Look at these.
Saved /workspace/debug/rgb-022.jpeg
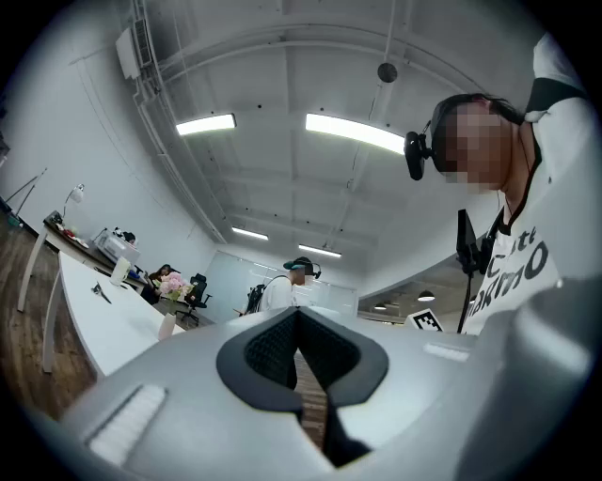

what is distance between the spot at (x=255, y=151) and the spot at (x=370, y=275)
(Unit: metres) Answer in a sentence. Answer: The Euclidean distance from the spot at (x=255, y=151) to the spot at (x=370, y=275) measures 4.56 metres.
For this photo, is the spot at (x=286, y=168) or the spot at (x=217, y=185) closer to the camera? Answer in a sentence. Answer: From the camera's viewpoint, the closer of the spot at (x=286, y=168) and the spot at (x=217, y=185) is the spot at (x=286, y=168).
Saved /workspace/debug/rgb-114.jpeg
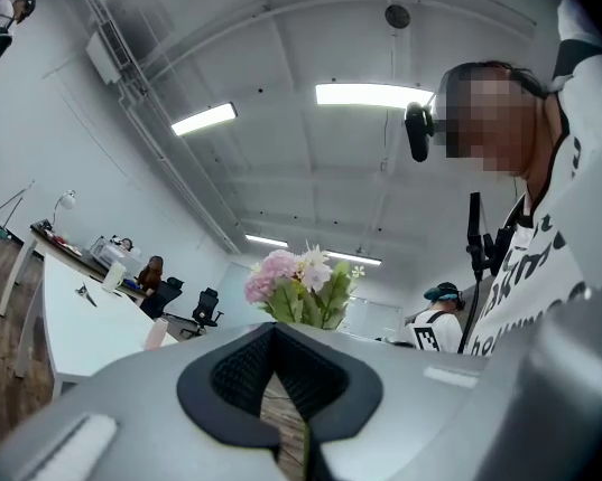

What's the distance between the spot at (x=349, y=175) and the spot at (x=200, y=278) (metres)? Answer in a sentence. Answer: As the crow flies, the spot at (x=349, y=175) to the spot at (x=200, y=278) is 4.56 metres.
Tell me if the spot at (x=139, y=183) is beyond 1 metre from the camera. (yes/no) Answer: Yes.
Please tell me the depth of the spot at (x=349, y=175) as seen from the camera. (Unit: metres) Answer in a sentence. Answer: From the lens, the spot at (x=349, y=175) is about 2.95 metres away.
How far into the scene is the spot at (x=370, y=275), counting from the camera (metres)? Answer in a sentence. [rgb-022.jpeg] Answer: The distance between the lens and the spot at (x=370, y=275) is 4.05 metres.
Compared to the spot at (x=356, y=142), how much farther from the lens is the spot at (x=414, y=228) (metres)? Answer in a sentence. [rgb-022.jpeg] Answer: The front-to-back separation from the spot at (x=356, y=142) back to the spot at (x=414, y=228) is 0.34 metres.
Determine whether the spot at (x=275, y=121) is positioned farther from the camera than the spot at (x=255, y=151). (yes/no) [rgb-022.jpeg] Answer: No.
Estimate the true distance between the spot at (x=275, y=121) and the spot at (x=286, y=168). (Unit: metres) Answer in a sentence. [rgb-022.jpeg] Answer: The direct distance between the spot at (x=275, y=121) and the spot at (x=286, y=168) works out to 1.02 metres.
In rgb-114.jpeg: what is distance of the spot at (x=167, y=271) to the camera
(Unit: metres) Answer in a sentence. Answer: The camera depth at the spot at (x=167, y=271) is 3.18 metres.
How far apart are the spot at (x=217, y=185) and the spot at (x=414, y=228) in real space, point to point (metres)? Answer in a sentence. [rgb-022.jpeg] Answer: The distance of the spot at (x=217, y=185) from the spot at (x=414, y=228) is about 5.25 metres.
